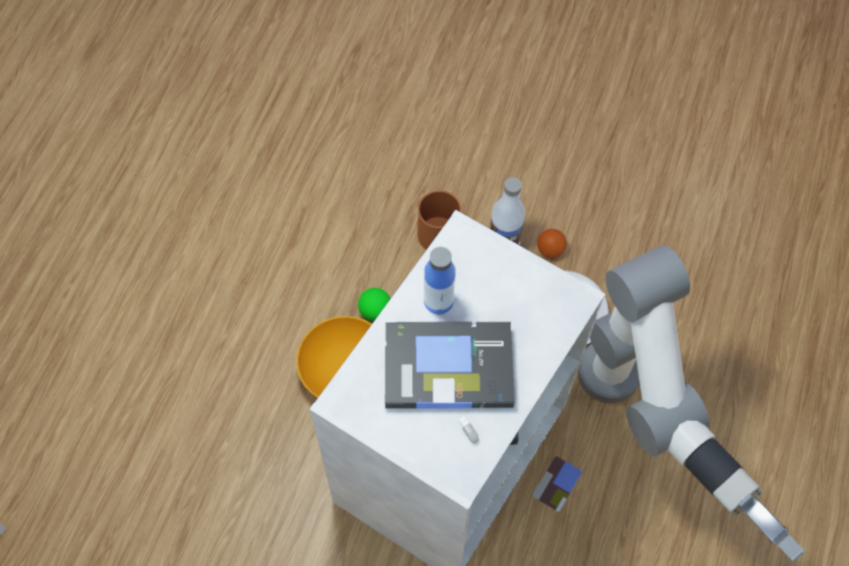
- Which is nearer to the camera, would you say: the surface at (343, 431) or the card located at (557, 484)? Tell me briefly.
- The nearer one is the surface at (343, 431).
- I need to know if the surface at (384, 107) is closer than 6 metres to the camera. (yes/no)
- yes
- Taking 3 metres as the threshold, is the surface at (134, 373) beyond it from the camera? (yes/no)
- no
